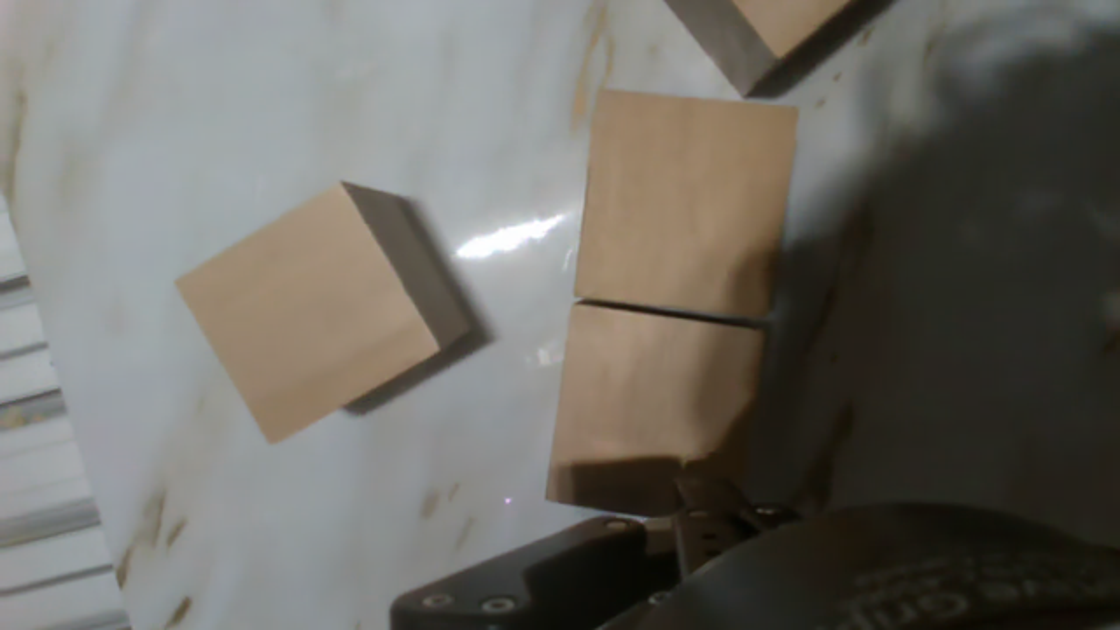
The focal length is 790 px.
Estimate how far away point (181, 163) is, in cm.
29.7
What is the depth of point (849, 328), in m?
0.29
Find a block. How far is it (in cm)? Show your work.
Location: (690, 168)
Endpoints: (675, 309), (697, 100)
Size in pixels = √((697 - 675)² + (309 - 100)²) = 210 px
Physical size ≈ 6.0 cm
Depth = focal length · physical size / size in pixels = 790 · 6.0 / 210 = 22.6 cm
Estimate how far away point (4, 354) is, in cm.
30.7
